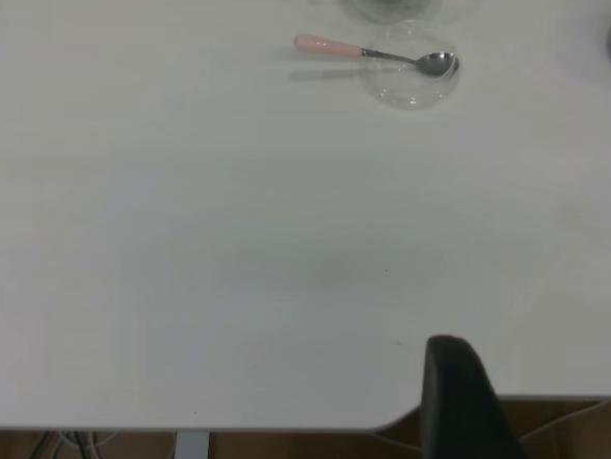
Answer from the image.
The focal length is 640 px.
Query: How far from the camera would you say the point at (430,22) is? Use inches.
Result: The depth is 23.8 in.
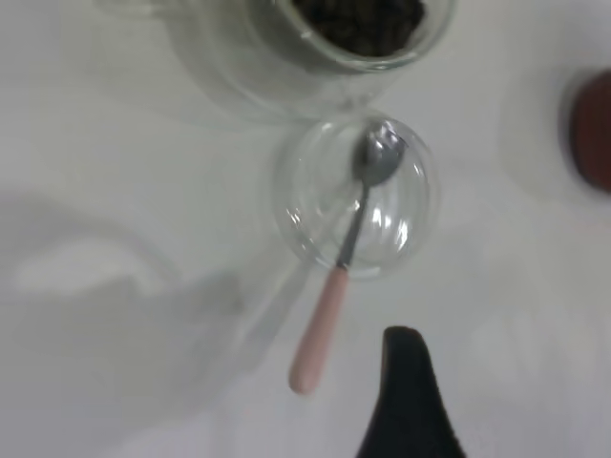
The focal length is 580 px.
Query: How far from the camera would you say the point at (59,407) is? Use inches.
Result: The depth is 9.6 in.
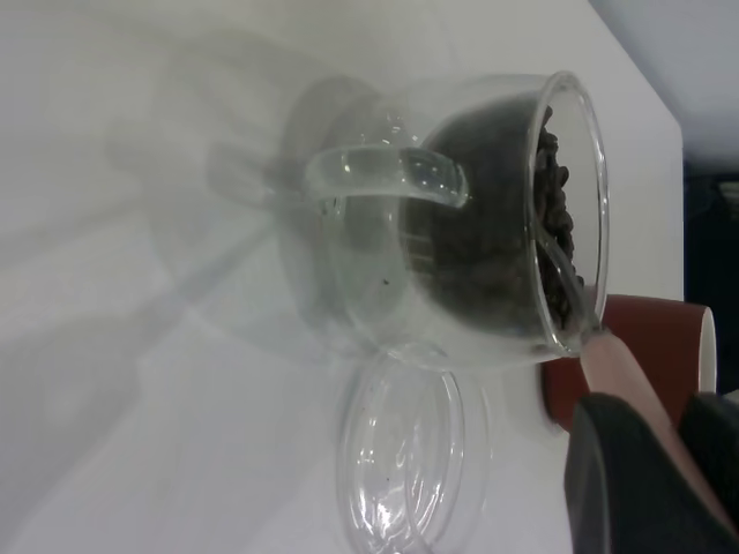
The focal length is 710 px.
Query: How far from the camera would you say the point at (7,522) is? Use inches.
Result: The depth is 6.1 in.
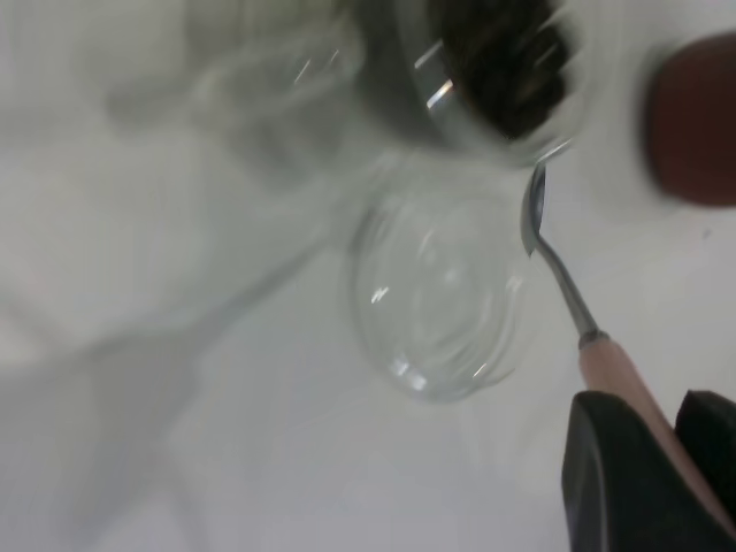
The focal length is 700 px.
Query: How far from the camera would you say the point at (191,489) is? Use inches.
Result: The depth is 8.8 in.
